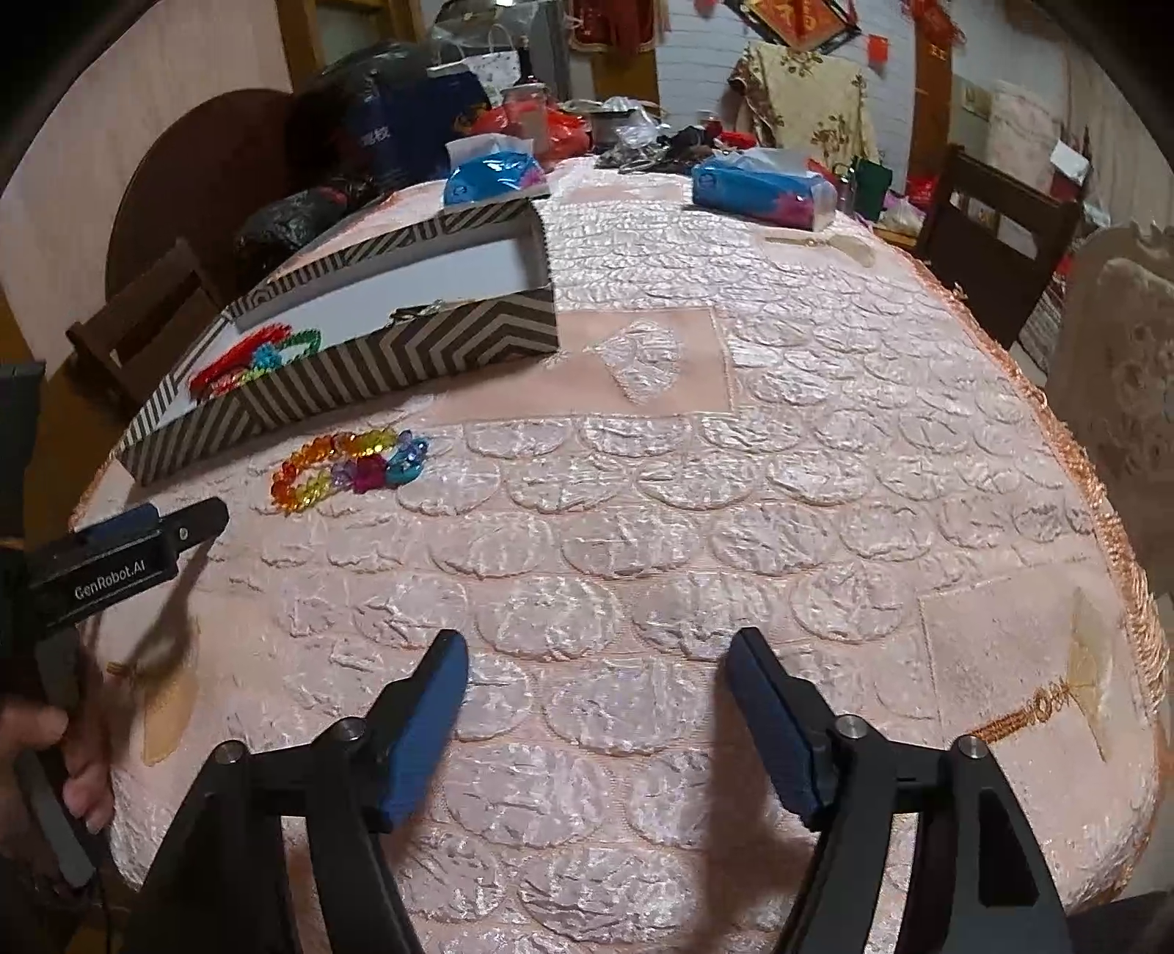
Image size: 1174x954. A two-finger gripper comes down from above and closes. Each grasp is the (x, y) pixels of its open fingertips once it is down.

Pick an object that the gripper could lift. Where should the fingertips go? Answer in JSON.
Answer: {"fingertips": [[343, 509], [401, 412]]}

